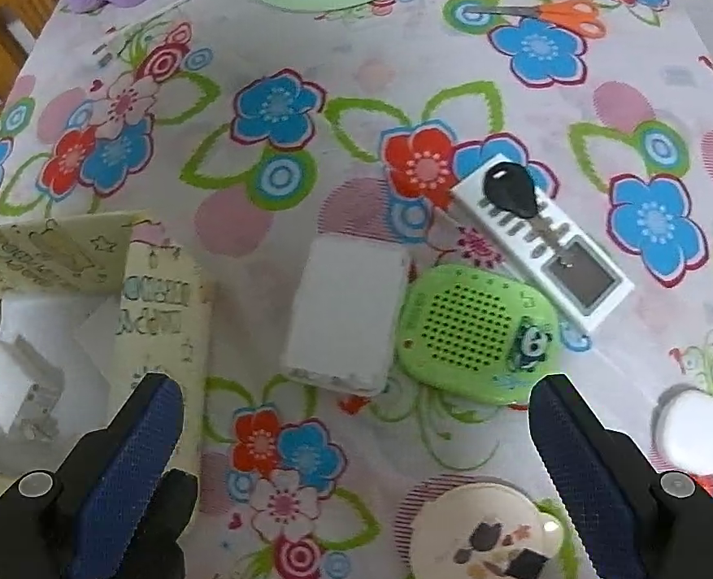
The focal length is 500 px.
So how far away from us is the surface at (25, 181) in this picture? (Unit: inches) Number only.
Answer:
14.5
What depth does the camera see the surface at (574, 292) at? (Unit: inches) Number only.
Answer:
10.5
I want to know how far the surface at (698, 499) is from the camera. (Unit: inches) Number only.
Answer:
2.6
I'd like the distance from the camera to the surface at (300, 358). (Unit: inches) Number only.
Answer:
10.3
I want to know how far the surface at (97, 193) is from the camera. (Unit: inches) Number only.
Answer:
13.9
